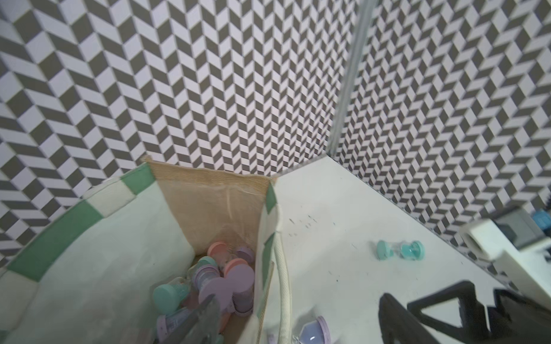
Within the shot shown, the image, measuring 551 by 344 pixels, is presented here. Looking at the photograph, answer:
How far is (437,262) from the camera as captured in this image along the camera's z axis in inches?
18.28

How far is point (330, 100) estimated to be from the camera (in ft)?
2.262

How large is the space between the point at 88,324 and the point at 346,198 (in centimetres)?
57.6

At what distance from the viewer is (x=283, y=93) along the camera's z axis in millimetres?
558

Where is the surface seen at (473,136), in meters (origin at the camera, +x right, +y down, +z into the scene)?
(0.476, -0.081, 0.461)

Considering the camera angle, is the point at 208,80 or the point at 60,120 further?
the point at 208,80

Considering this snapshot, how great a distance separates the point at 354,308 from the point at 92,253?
428 millimetres

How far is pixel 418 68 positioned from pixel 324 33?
25.8 centimetres

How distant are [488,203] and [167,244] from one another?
28.90 inches

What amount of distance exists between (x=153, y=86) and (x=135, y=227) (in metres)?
0.236

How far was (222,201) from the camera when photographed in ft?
1.068

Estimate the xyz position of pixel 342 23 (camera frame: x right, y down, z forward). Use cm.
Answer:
(18.6, -37.8, 55.6)

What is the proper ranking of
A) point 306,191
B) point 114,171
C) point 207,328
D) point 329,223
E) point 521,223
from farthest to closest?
point 306,191 > point 329,223 > point 114,171 > point 521,223 > point 207,328

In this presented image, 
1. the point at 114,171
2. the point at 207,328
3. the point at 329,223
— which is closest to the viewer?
the point at 207,328

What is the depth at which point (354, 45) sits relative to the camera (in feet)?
2.016

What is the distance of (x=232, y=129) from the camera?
0.518 m

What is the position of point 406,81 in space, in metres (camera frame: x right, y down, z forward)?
(0.361, -0.232, 0.545)

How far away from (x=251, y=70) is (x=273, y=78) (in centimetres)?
6.7

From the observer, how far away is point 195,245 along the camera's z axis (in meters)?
0.398

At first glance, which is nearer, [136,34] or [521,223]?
[521,223]

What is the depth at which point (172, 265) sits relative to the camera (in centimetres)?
35.6

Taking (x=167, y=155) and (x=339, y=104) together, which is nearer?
(x=167, y=155)

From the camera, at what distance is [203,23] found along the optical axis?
37.2 cm
